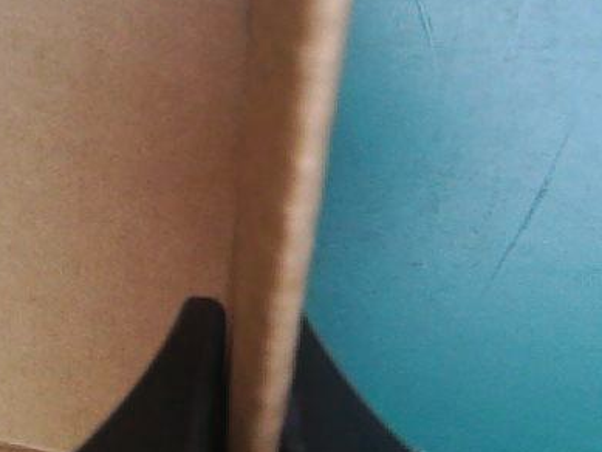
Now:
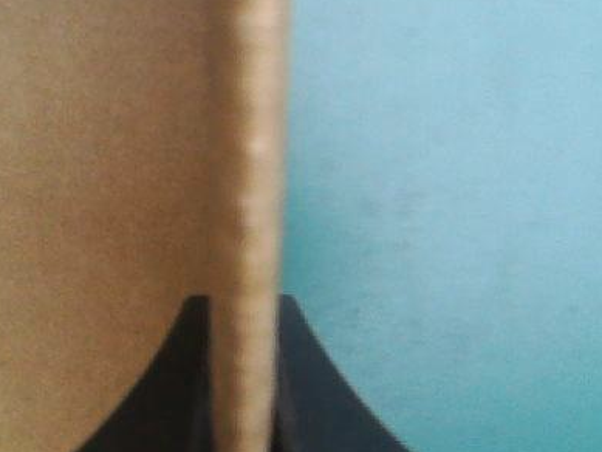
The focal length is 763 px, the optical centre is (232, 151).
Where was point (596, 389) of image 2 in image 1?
out of view
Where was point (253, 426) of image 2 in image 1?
moved
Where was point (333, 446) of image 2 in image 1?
on the gripper
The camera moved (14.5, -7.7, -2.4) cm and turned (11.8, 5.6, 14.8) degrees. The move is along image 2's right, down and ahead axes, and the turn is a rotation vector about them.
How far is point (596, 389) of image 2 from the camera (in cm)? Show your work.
Same point in image 1: out of view, so can't triangulate
Depth by eye ≈ 23.2 cm
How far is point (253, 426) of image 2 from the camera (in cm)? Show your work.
Same point in image 1: it moved, so can't triangulate
Depth by eye ≈ 8.0 cm
